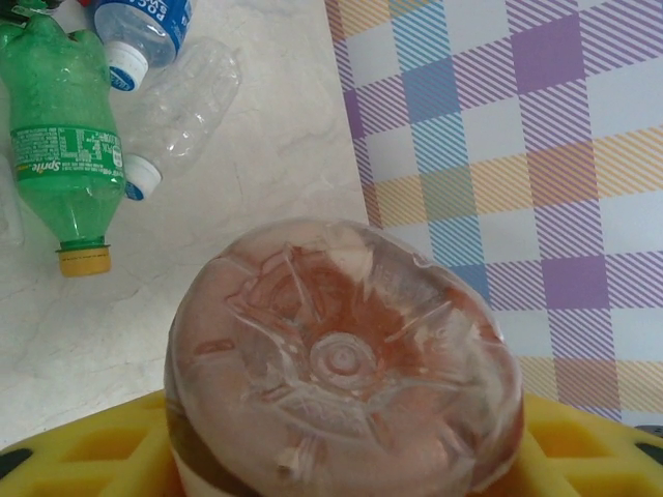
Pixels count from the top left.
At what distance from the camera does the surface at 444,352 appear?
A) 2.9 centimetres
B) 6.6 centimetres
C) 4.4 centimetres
B)
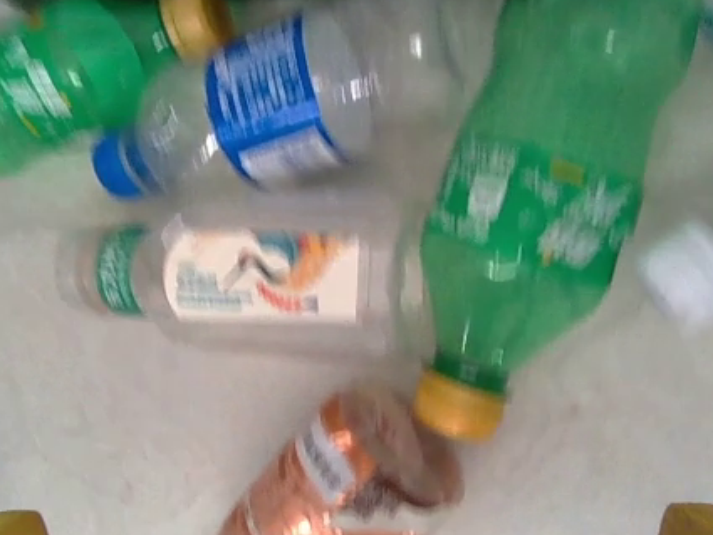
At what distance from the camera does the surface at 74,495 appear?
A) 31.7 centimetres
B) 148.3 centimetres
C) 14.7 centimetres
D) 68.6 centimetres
A)
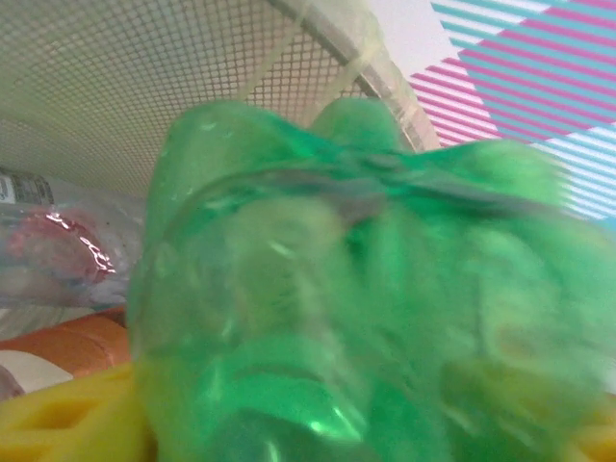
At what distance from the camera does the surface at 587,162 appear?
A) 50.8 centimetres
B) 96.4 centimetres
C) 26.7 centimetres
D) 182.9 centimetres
C)
